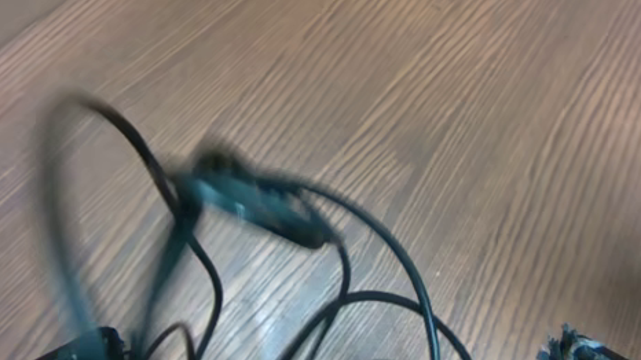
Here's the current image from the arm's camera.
depth of the surface at column 466, row 338
I need it in inches. A rough figure will do.
Around 14 in.
depth of the surface at column 383, row 110
I need it in inches. A rough figure will do.
Around 18 in.
depth of the surface at column 295, row 113
I need it in inches. A rough figure will do.
Around 18 in.
depth of the surface at column 24, row 316
I need it in inches. A rough figure will do.
Around 14 in.
depth of the surface at column 263, row 326
I need it in inches. A rough figure will do.
Around 14 in.
depth of the surface at column 120, row 280
I need it in inches. A rough figure will do.
Around 15 in.
What's the length of the vector from the surface at column 263, row 326 to the surface at column 116, row 61 in inches? A rough figure will do.
Around 13 in.
how far away is the surface at column 116, row 61 from the camera in this shot
I need it in inches. A rough figure will do.
Around 19 in.
